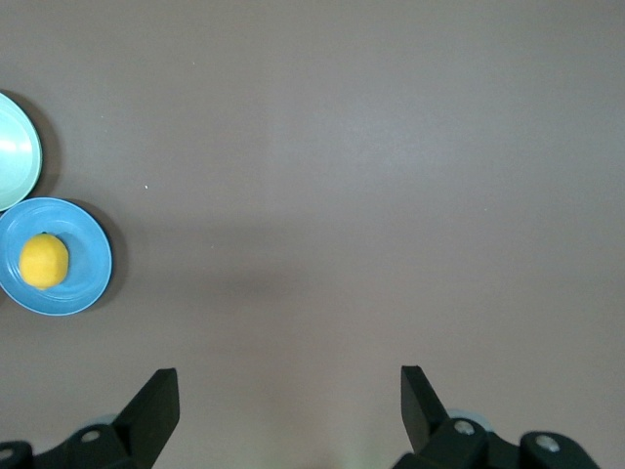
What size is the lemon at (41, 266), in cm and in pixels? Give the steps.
Physical span ≈ 8.2 cm
Opposite edges: (32, 286), (56, 238)
Apparent span = √((56 − 32)² + (286 − 238)²) = 54 px
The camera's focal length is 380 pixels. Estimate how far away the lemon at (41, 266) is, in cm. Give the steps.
Depth = focal length × physical span / apparent span = 380 × 8.2 / 54 = 57.7 cm
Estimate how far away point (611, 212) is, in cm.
61.7
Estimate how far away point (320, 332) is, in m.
0.657
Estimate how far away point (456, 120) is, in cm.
59.5
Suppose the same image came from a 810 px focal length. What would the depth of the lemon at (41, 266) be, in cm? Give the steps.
Depth = focal length × physical span / apparent span = 810 × 8.2 / 54 = 123.0 cm
